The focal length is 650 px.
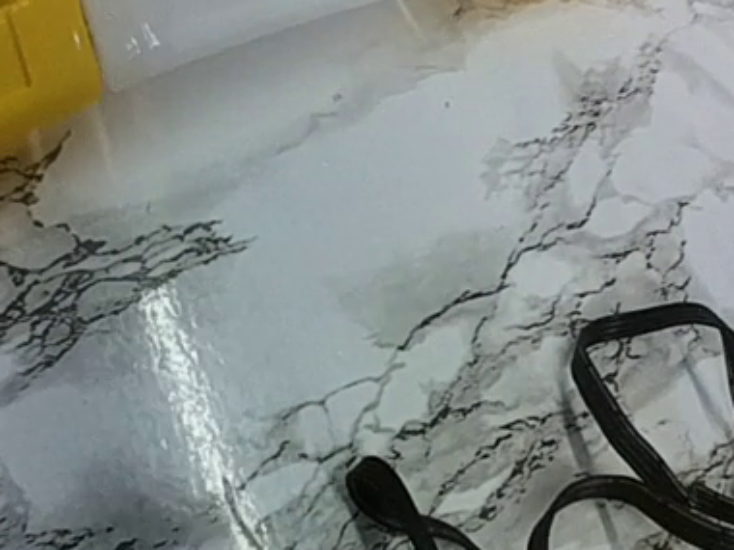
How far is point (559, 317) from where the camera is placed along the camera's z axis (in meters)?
0.176

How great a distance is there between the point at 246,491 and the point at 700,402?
0.136 m

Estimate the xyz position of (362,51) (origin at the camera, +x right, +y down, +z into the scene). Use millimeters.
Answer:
(-2, -70, 195)

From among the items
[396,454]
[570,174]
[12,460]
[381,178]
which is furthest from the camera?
[570,174]

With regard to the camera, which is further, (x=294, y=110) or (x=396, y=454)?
(x=294, y=110)

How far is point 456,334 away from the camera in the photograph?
0.166 m

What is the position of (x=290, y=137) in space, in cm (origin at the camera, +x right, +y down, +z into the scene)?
(-2.1, -3.8, 17.6)

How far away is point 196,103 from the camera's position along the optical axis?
17.3cm

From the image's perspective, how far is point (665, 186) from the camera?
0.686 feet

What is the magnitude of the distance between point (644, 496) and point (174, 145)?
0.154m

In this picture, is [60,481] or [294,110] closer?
[60,481]

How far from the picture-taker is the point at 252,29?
15.2 cm

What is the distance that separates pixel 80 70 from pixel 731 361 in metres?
0.201

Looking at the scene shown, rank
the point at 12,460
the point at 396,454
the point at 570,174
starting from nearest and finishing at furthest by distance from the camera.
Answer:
the point at 12,460 → the point at 396,454 → the point at 570,174

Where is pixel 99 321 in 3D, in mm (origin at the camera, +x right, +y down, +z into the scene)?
(-63, 10, 144)

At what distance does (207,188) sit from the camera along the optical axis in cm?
16.4

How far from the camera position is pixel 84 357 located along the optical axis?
139mm

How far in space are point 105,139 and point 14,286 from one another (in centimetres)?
4.6

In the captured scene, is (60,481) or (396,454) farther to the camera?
(396,454)

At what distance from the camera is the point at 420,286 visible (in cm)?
16.8

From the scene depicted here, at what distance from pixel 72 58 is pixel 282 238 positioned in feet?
0.223

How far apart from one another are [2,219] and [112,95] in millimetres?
46

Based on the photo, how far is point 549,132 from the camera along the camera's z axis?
202 millimetres
